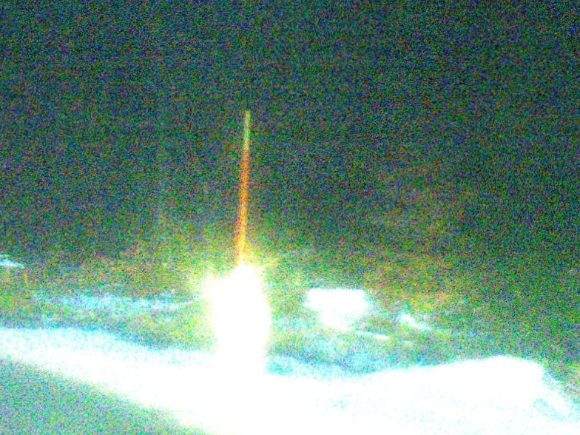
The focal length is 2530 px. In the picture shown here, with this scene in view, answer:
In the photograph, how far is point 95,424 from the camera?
16.7 meters

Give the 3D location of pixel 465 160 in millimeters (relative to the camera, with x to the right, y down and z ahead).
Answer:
(2001, -639, 29223)

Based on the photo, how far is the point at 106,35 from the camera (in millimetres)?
65876

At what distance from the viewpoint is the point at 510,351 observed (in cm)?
2413

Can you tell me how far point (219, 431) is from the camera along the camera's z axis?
1638cm

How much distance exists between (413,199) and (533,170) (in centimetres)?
366

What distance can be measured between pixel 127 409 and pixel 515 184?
10.2 m

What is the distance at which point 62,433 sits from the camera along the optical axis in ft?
54.0

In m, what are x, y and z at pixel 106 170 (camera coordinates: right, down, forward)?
(-4.60, -1.17, 63.34)

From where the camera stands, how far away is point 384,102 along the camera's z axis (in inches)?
1179

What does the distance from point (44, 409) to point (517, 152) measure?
1228cm

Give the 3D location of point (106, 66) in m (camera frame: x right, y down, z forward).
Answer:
(-4.76, -3.89, 65.86)

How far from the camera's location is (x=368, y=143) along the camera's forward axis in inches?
1075

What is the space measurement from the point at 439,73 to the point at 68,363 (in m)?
5.05

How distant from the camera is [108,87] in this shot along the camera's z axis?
65.8 meters

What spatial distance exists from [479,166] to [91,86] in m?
37.5

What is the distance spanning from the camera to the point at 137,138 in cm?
6532
